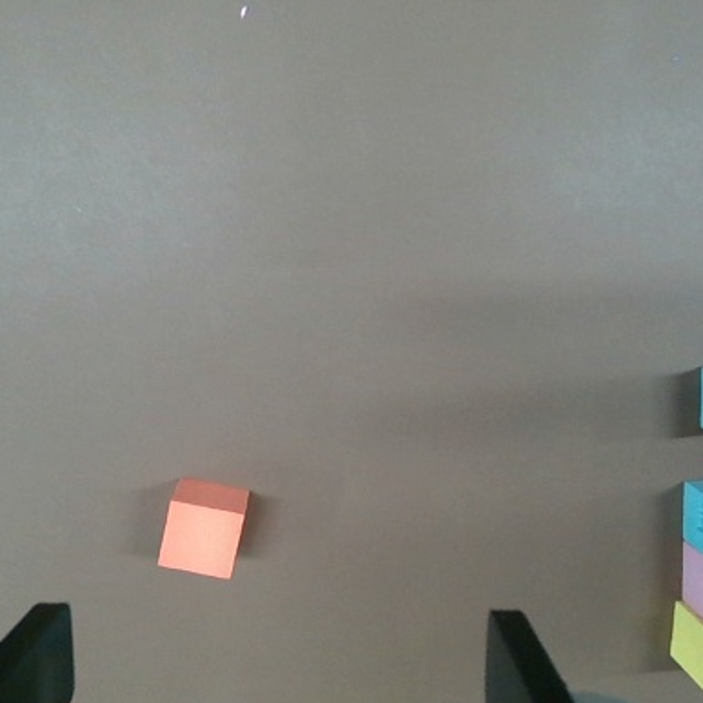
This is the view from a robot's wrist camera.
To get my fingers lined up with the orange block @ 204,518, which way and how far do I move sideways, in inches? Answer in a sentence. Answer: Centering the tool tip on the orange block @ 204,518 calls for a sideways translation of 3.6 in to the left.
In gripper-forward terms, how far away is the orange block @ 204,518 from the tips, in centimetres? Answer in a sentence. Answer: Looking down the gripper's axis, the fingertips are behind the orange block @ 204,518 by 41.3 cm.
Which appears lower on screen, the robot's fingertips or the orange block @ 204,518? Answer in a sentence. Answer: The robot's fingertips are lower in the camera image.
